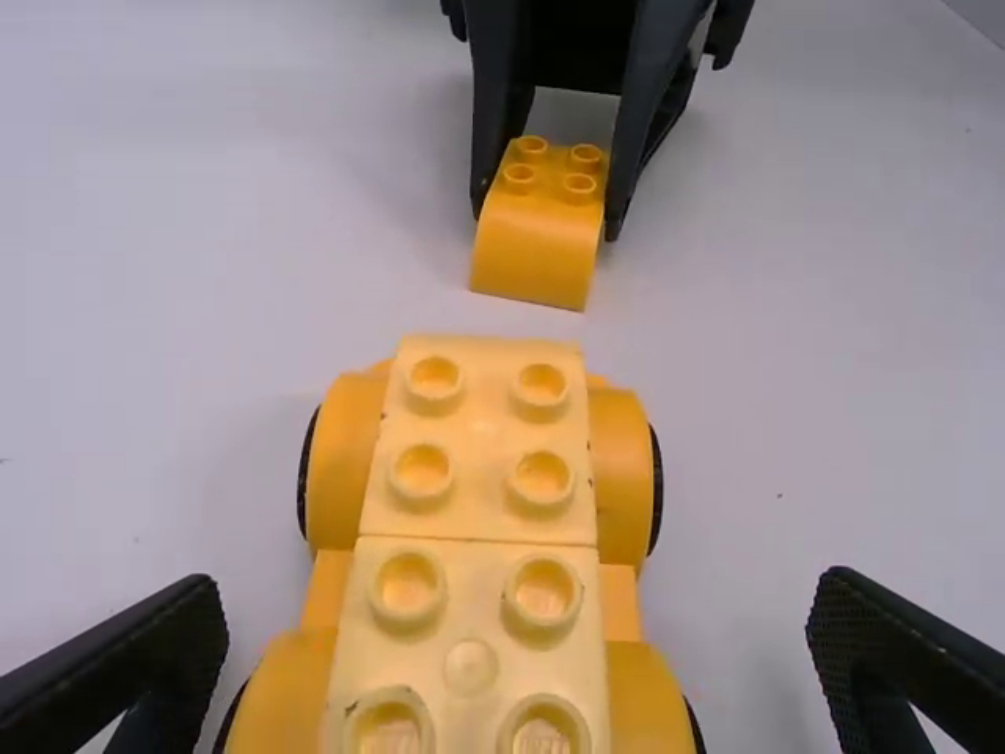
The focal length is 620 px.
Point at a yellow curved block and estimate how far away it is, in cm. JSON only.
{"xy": [542, 211], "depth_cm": 16.3}
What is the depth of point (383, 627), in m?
0.072
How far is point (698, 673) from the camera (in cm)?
11.0
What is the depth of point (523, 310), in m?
0.167
